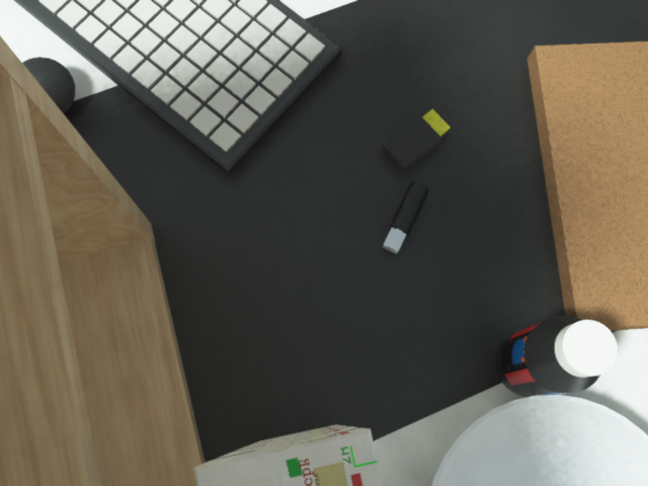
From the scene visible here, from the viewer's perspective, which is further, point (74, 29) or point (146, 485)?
point (74, 29)

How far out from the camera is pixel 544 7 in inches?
21.72

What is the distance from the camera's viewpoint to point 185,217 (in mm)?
502

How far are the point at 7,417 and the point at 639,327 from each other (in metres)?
0.407

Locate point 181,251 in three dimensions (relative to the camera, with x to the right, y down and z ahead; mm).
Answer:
(-101, 6, 496)

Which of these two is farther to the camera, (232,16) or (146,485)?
(232,16)

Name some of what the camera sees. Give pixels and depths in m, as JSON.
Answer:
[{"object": "plug", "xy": [405, 216], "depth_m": 0.492}, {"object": "bottle", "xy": [556, 356], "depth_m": 0.384}]

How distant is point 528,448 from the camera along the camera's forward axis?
0.459 m

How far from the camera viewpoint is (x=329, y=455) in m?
0.200

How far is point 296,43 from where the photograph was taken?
523 millimetres

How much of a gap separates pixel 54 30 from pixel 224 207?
18.8 centimetres

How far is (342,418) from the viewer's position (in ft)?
1.539

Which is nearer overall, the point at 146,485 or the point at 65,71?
the point at 146,485

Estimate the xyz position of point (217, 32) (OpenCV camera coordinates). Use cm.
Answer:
(-8.0, -15.7, 52.1)

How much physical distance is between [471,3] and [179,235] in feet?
0.964

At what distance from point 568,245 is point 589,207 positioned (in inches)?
1.32

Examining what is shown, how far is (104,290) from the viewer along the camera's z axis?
47.2cm

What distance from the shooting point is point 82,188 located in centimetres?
37.2
